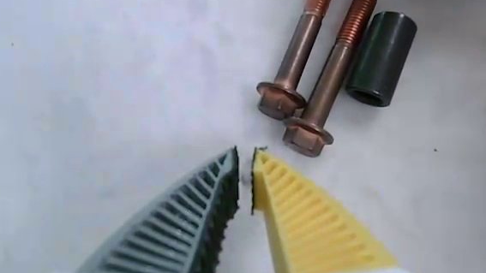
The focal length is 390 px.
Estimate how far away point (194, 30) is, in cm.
18.2
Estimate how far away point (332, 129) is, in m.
0.16
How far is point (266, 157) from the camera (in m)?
0.13
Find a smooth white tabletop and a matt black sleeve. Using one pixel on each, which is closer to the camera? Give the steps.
Smooth white tabletop: pixel (116, 13), depth ≈ 19.3 cm
Matt black sleeve: pixel (381, 58), depth ≈ 14.5 cm
Compare the depths: 14.5 < 19.3
Answer: matt black sleeve
